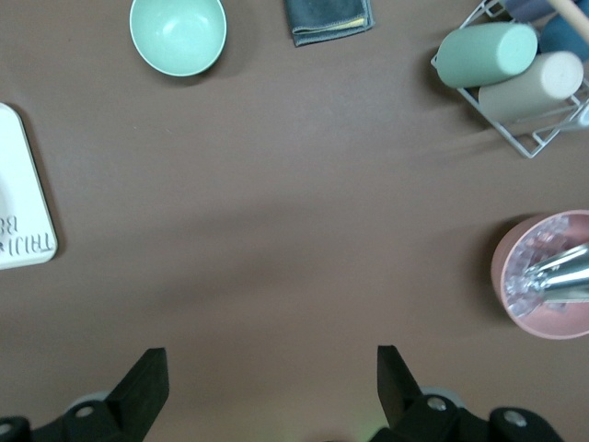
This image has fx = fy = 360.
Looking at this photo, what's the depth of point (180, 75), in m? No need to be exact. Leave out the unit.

0.56

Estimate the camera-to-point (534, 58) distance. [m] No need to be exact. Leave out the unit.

0.44

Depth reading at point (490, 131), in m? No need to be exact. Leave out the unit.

0.57

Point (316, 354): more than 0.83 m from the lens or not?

no

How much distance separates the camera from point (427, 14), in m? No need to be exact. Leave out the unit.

0.53

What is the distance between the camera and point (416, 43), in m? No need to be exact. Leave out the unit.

0.54

